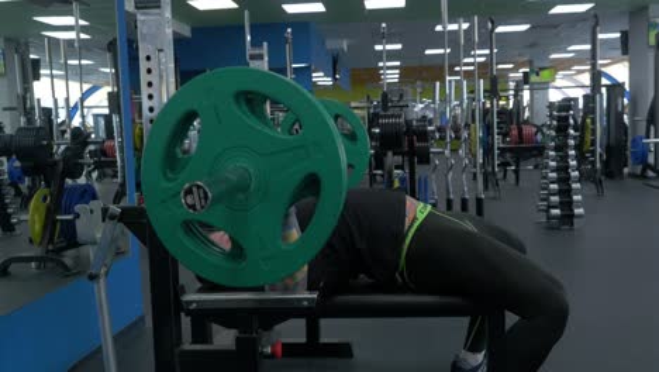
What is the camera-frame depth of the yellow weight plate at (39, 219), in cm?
286.5
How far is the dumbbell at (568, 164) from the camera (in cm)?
462.7
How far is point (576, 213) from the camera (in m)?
4.504
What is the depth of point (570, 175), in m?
4.586
